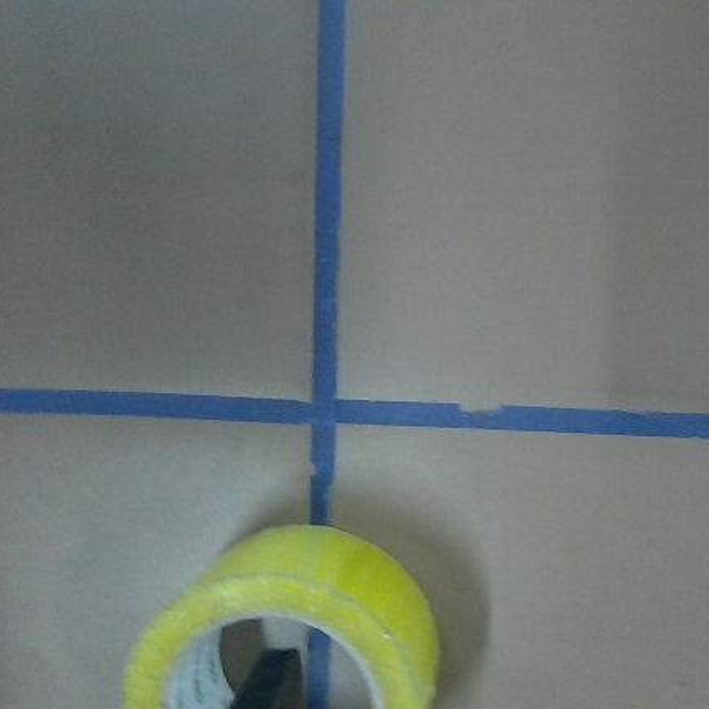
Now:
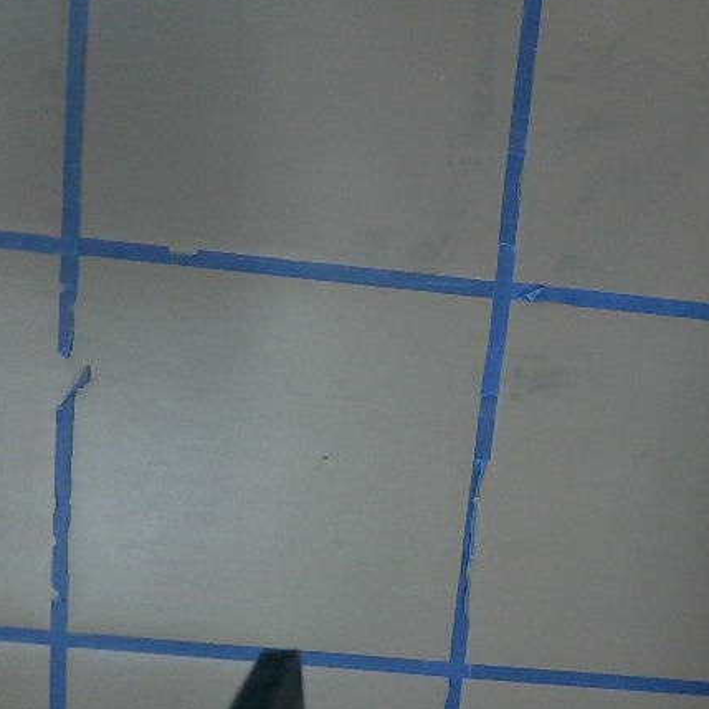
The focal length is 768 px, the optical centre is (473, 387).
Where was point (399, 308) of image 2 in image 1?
out of view
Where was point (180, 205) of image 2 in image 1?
[476, 345]
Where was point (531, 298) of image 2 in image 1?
out of view
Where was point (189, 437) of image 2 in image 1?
[491, 662]
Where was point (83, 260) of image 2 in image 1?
[342, 429]
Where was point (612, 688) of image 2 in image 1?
out of view
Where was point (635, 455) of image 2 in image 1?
out of view
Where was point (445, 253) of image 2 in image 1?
out of view
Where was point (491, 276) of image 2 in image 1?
out of view
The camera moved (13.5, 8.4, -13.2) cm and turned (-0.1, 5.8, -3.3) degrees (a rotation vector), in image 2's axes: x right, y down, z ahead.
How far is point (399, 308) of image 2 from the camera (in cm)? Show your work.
In image 1: out of view, so can't triangulate
Estimated depth ≈ 44.3 cm
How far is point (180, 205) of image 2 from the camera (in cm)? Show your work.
In image 1: (476, 345)
Lens distortion: small
Without the rotation = (476, 345) rotated by (0.1, -5.8, 3.3) degrees = (401, 341)
Disparity in x = 401 - 180 = 221 px
Pixels from centre = 401 - 473 = -72 px
Depth = (focal length × move right - pixels from centre × move ahead) / disparity = (768 × 13.5 - (-72) × (-13.2)) / 221 = (10368 - 950.4) / 221 = 9417.6 / 221 = 42.6 cm
